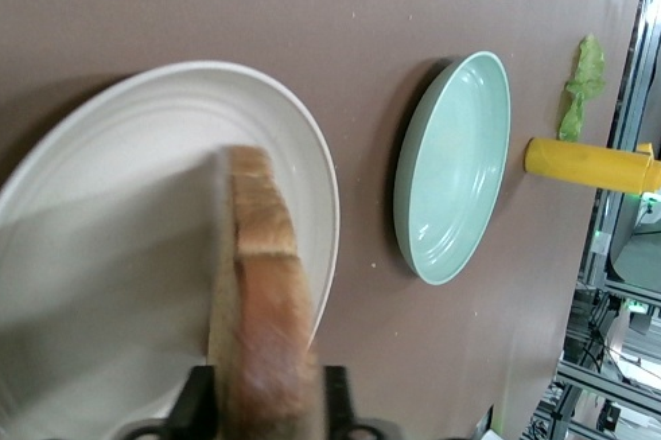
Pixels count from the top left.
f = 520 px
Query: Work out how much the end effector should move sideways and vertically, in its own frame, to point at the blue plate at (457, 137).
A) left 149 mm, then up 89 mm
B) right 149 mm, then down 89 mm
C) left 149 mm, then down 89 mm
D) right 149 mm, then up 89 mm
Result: D)
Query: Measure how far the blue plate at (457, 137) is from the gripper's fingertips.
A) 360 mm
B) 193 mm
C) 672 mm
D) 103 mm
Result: A)
